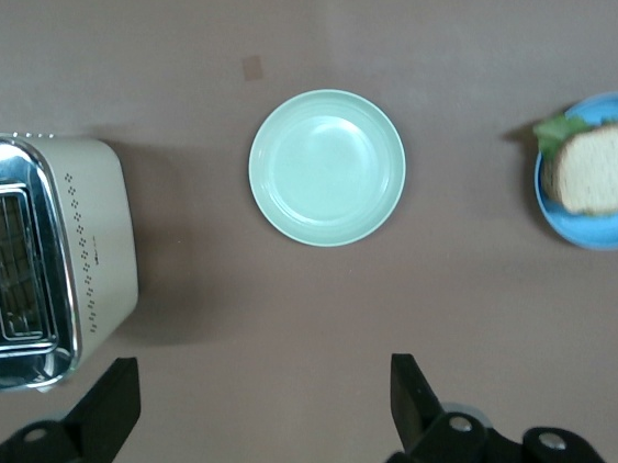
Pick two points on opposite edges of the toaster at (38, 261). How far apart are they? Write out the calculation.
Physical size: about 25.0 cm
Edge pixels: (38, 134), (38, 387)
Size in pixels = 387 - 134 = 253 px
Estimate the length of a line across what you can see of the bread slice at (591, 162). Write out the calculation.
Physical size: about 10.2 cm
Edge pixels: (591, 131), (591, 214)
Size in pixels = 214 - 131 = 83 px
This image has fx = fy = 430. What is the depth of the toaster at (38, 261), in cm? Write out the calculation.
Depth = focal length * physical size / size in pixels = 430 * 25.0 / 253 = 42.5 cm
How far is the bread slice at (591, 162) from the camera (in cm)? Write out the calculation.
Depth = focal length * physical size / size in pixels = 430 * 10.2 / 83 = 52.8 cm
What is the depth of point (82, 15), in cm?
53.8
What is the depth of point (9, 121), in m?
0.56
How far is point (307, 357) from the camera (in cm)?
60.3
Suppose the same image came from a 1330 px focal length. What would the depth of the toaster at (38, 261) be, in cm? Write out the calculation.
Depth = focal length * physical size / size in pixels = 1330 * 25.0 / 253 = 131.4 cm
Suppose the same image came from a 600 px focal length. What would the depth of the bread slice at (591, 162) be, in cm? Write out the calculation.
Depth = focal length * physical size / size in pixels = 600 * 10.2 / 83 = 73.7 cm
